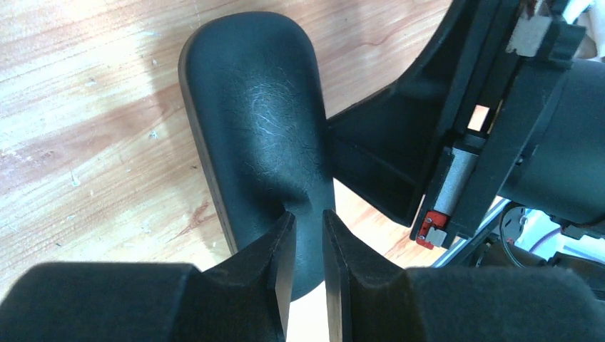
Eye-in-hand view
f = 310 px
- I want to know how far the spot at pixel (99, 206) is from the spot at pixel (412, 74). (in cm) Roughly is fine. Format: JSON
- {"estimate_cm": 15}
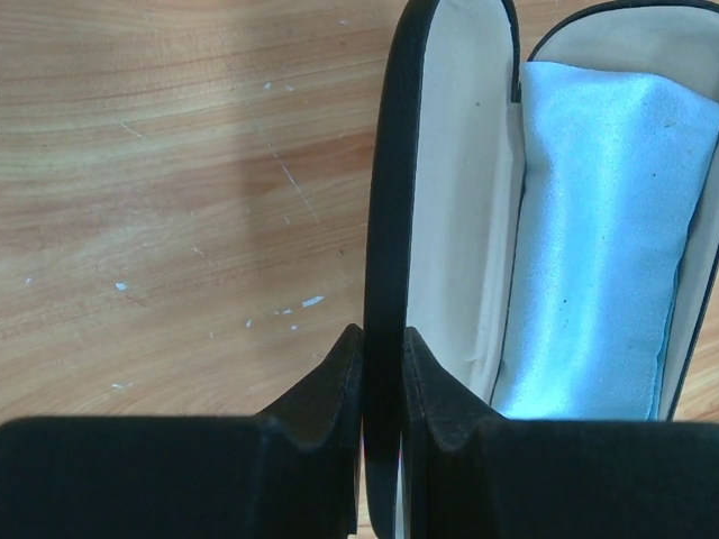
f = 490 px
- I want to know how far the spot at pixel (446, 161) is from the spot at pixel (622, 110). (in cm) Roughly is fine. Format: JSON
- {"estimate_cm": 5}
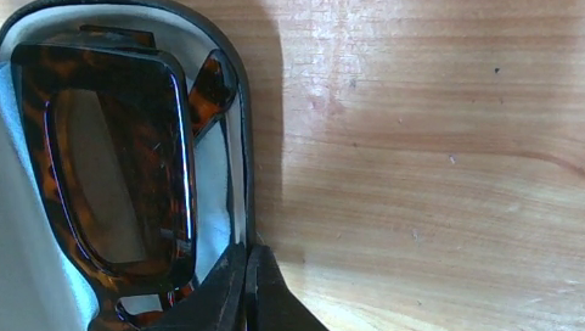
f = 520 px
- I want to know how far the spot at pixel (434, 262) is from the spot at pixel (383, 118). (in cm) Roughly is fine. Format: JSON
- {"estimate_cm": 4}
